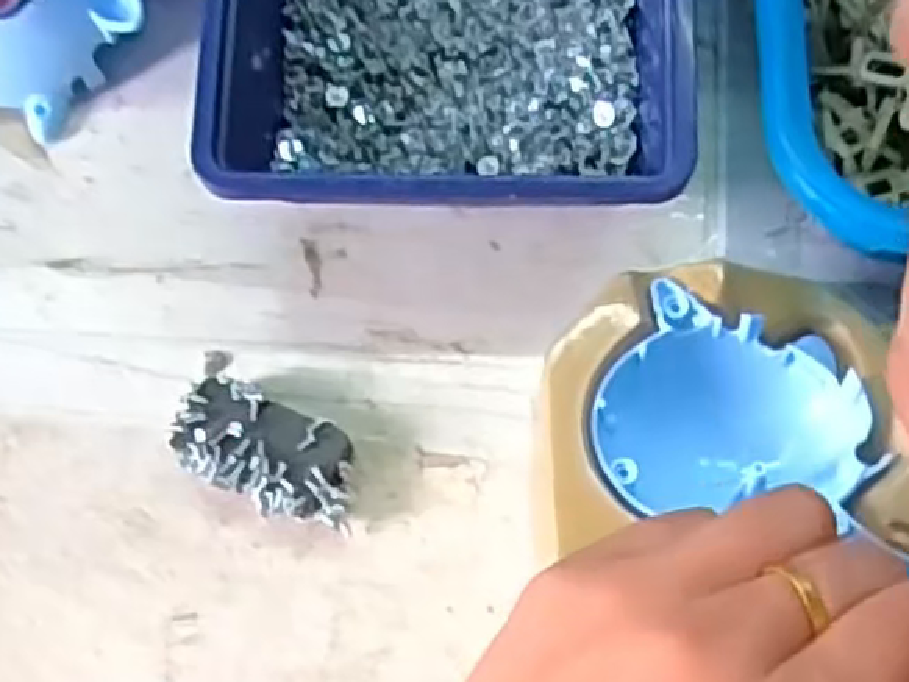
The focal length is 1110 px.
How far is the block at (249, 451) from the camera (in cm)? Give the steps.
Edge pixels: (171, 423), (350, 505)
True span ~ 5.9 cm
Apparent span = sqrt((350 - 171)**2 + (505 - 423)**2) = 197 px
Depth = focal length * true span / apparent span = 1110 * 5.9 / 197 = 33.2 cm
